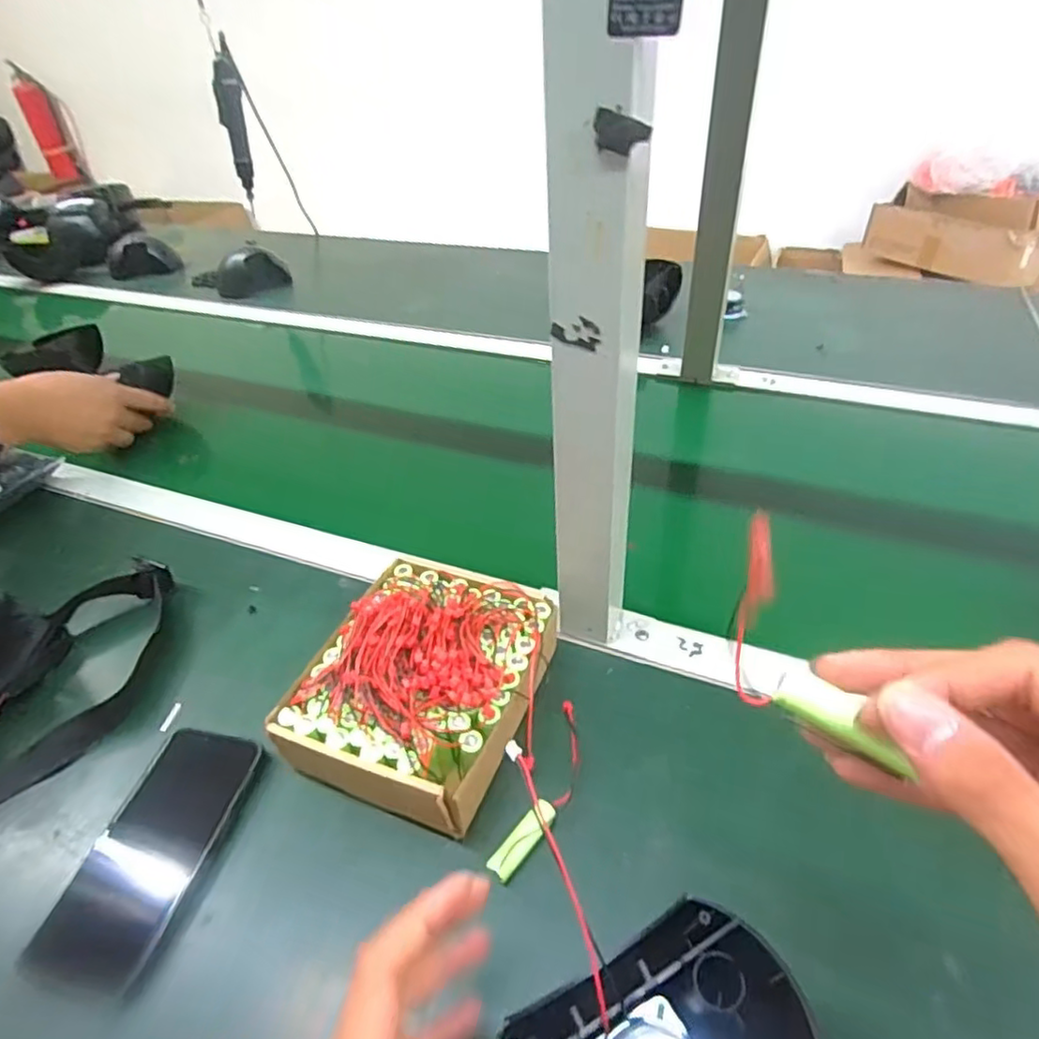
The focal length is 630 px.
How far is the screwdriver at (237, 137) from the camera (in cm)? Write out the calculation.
Edge pixels: (218, 33), (253, 220)
Physical span across the view ≈ 33.5 cm
Span in the image = √((253 - 218)² + (220 - 33)²) = 190 px
Depth = focal length × physical span / span in the image = 630 × 33.5 / 190 = 111.1 cm
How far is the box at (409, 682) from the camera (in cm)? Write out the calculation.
Edge pixels: (470, 572), (357, 799)
Physical span across the view ≈ 17.2 cm
Span in the image = √((470 - 357)² + (799 - 572)²) = 254 px
Depth = focal length × physical span / span in the image = 630 × 17.2 / 254 = 42.7 cm
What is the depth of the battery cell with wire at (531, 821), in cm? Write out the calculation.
Edge pixels: (567, 700), (503, 884)
Physical span across the view ≈ 12.1 cm
Span in the image = √((567 - 503)² + (884 - 700)²) = 195 px
Depth = focal length × physical span / span in the image = 630 × 12.1 / 195 = 39.1 cm
